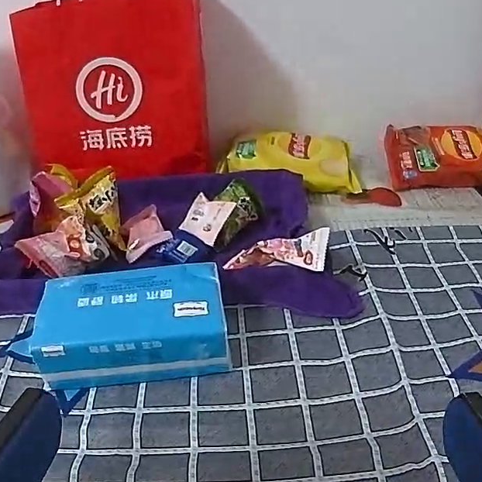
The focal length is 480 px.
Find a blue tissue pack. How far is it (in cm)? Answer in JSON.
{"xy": [133, 326], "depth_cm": 35.2}
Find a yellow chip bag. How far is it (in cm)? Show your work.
Location: (318, 158)
Edge pixels: (227, 153), (350, 167)
Size in pixels = √((350 − 227)² + (167 − 153)²) = 124 px
Actual size ≈ 16.5 cm
Depth = focal length × actual size / size in pixels = 480 × 16.5 / 124 = 63.9 cm
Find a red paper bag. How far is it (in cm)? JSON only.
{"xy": [111, 67], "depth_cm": 52.2}
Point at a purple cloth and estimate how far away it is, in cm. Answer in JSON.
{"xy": [4, 284], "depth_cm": 42.5}
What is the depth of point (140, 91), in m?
0.542
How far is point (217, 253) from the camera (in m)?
0.511
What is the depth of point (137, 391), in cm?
37.1
